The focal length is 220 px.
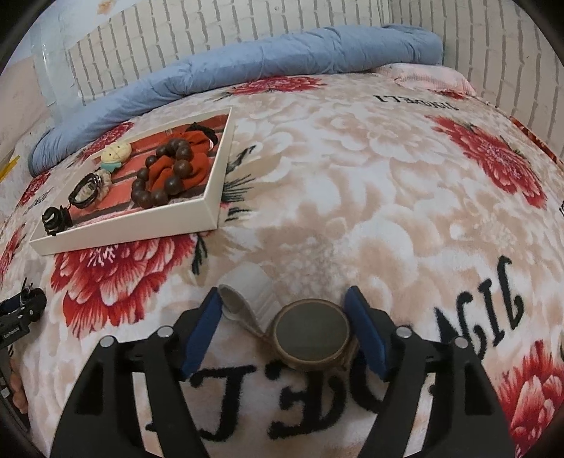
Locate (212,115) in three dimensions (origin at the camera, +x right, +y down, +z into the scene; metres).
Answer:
(-0.116, -0.191, 0.307)

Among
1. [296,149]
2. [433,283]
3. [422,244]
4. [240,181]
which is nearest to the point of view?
[433,283]

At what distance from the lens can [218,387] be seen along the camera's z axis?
3.72 inches

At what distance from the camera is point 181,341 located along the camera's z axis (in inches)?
2.77

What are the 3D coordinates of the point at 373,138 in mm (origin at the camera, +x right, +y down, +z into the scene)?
(115, -117, 241)

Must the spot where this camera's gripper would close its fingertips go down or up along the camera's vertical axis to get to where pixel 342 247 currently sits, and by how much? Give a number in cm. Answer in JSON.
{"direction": "up", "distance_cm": 2.5}

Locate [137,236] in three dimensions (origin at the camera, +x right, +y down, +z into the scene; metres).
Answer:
(-0.134, 0.005, 0.168)

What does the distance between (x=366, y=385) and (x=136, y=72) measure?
4.521 feet

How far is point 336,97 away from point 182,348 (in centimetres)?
46.4

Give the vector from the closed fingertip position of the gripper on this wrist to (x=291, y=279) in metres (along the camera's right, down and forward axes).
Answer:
(0.005, -0.005, 0.010)

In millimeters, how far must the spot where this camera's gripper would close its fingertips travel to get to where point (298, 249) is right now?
35

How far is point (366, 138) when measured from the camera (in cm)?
24.1

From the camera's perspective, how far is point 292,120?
293 millimetres

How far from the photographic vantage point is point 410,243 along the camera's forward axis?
13.9cm

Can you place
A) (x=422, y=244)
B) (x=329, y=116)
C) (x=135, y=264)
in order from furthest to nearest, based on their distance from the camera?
1. (x=329, y=116)
2. (x=135, y=264)
3. (x=422, y=244)

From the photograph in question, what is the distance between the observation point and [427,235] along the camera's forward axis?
14.1 centimetres

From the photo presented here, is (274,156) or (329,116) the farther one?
(329,116)

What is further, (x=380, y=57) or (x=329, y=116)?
(x=380, y=57)

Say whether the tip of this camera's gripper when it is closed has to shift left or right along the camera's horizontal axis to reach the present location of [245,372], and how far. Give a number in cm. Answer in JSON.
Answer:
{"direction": "left", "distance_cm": 2.2}

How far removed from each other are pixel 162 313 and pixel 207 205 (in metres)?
0.09

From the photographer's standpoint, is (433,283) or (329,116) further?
(329,116)

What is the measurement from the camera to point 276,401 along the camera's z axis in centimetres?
8.8

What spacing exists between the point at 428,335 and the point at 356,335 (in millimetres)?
50

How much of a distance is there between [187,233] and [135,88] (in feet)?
2.47

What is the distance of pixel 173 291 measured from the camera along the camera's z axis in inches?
5.56

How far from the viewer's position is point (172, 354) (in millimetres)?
64

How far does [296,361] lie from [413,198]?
162 millimetres
